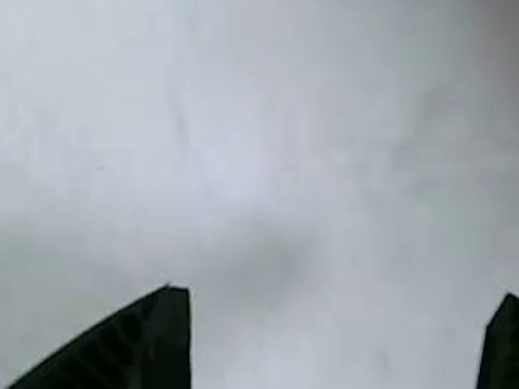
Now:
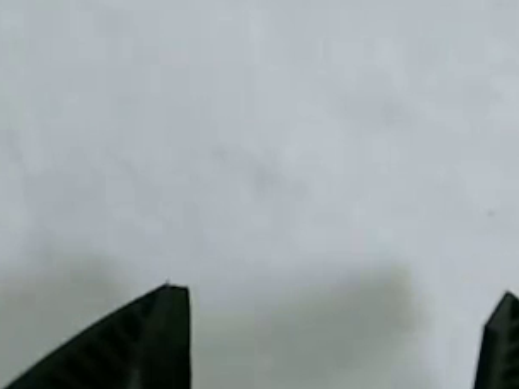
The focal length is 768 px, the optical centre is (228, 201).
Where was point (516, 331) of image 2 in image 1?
on the gripper
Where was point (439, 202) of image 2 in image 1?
out of view
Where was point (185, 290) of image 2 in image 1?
on the gripper
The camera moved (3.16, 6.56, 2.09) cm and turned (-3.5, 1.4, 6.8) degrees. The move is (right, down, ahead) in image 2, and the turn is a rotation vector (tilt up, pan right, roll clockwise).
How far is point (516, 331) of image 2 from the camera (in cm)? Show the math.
Match in image 1: it moves with the camera, so can't triangulate
Depth by eye ≈ 11.6 cm
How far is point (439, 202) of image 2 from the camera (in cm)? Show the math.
Match in image 1: out of view, so can't triangulate
Depth by eye ≈ 14.0 cm
